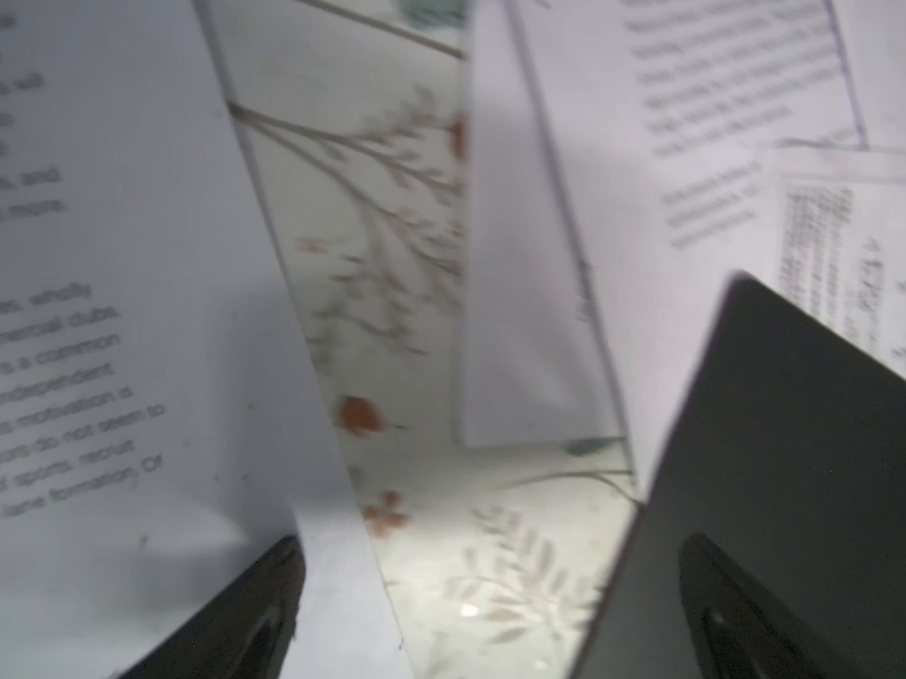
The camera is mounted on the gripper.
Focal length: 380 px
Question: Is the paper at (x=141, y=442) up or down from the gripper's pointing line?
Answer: You'd move up.

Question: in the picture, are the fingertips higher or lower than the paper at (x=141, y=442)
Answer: In the picture, the fingertips appear lower than the paper at (x=141, y=442).

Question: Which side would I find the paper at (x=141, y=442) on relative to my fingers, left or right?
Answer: I'm going with left.

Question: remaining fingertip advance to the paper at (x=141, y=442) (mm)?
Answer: 7 millimetres.

